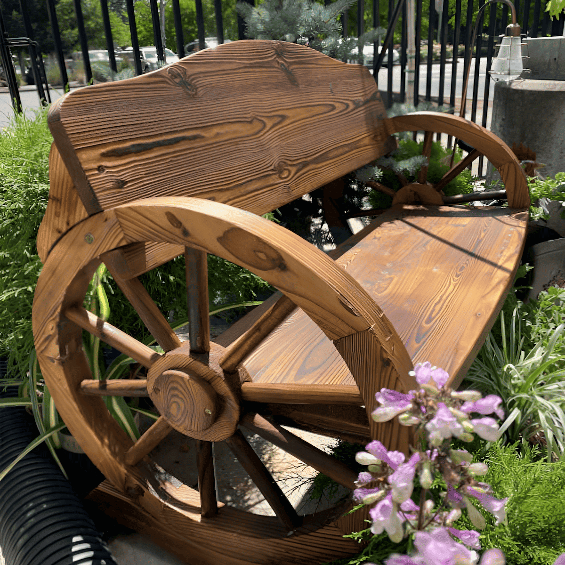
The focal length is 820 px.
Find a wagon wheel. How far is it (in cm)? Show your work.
Position in the image: (475, 150)
Opposite edges: (367, 183), (519, 166)
Apparent span = √((519 - 367)² + (183 - 166)²) = 153 px
Real span ≈ 48.4 cm
Depth = focal length × real span / apparent span = 820 × 48.4 / 153 = 259.4 cm
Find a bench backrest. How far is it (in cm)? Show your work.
Position in the image: (221, 127)
Opposite edges: (57, 147), (382, 110)
Apparent span = √((382 - 57)² + (147 - 110)²) = 327 px
Real span ≈ 76.9 cm
Depth = focal length × real span / apparent span = 820 × 76.9 / 327 = 192.8 cm
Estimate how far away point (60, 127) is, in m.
1.59
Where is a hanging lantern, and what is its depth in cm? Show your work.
Position in the image: (509, 56)
Opposite edges: (503, 81), (516, 23)
Apparent span = √((516 - 503)² + (81 - 23)²) = 59 px
Real span ≈ 20.7 cm
Depth = focal length × real span / apparent span = 820 × 20.7 / 59 = 287.7 cm
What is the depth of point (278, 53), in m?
2.20
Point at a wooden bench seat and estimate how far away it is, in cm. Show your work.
Position in the image: (410, 291)
Opposite edges: (252, 377), (526, 228)
Apparent span = √((526 - 252)² + (377 - 228)²) = 312 px
Real span ≈ 77.3 cm
Depth = focal length × real span / apparent span = 820 × 77.3 / 312 = 203.2 cm
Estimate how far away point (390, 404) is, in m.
1.18
